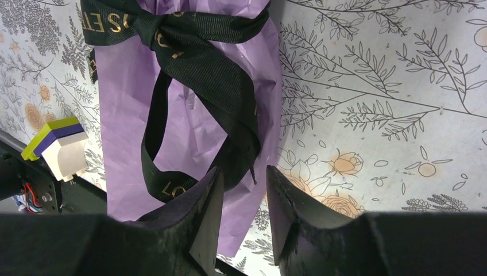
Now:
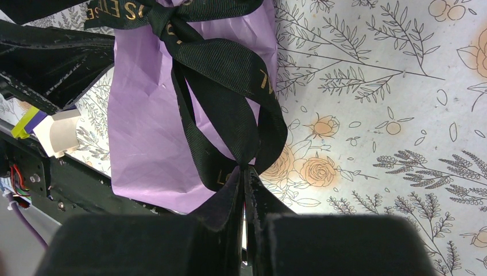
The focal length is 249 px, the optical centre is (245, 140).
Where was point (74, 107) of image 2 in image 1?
[82, 130]
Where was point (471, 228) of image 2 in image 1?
out of view
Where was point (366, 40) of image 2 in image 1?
[395, 72]
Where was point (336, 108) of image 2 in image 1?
[359, 145]
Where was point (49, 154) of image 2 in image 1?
[58, 178]
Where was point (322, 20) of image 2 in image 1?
[344, 48]
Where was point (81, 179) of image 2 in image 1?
[91, 200]
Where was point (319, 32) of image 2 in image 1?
[340, 61]
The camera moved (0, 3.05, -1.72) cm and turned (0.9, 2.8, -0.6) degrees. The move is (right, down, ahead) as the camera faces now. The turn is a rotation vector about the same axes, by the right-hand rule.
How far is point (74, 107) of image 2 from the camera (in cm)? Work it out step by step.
Same point in image 1: (82, 130)
Lens distortion: small
Without the rotation = (82, 130) rotated by (-0.9, -2.8, 0.6) degrees = (64, 132)
Disparity in y = 132 - 107 = 25 px
Pixels from centre = 132 - 140 = -8 px
Depth = (focal length * move down - pixels from centre * move ahead) / disparity = (249 * 3.05 - (-8) * (-1.72)) / 25 = (759.45 - 13.76) / 25 = 745.69 / 25 = 29.8 cm
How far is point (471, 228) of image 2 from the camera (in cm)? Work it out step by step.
Same point in image 1: out of view, so can't triangulate
Depth by eye ~ 17.4 cm
